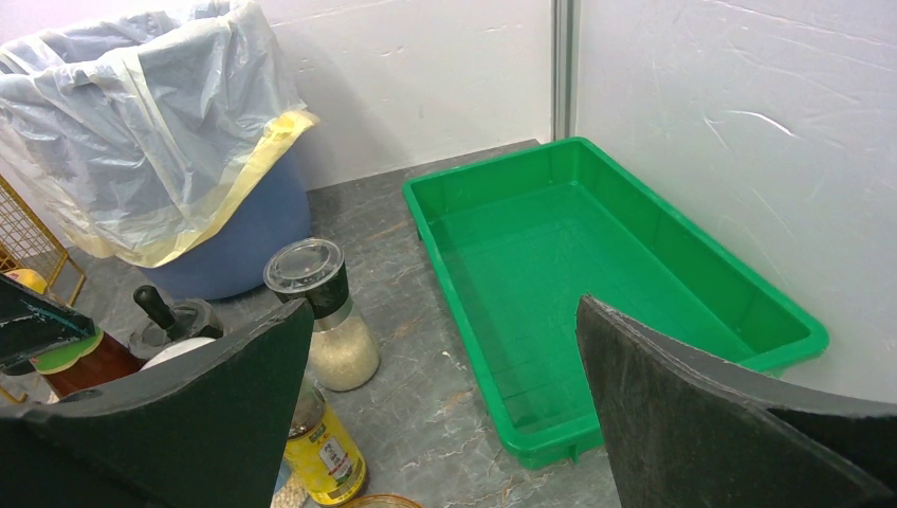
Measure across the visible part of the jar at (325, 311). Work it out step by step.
Real size ≈ 14.1 cm
Opposite edges: (292, 244), (362, 385)
Apparent size = √((362 − 292)² + (385 − 244)²) = 157 px
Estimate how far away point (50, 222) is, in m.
0.658
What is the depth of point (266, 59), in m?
0.411
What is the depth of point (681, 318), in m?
0.420
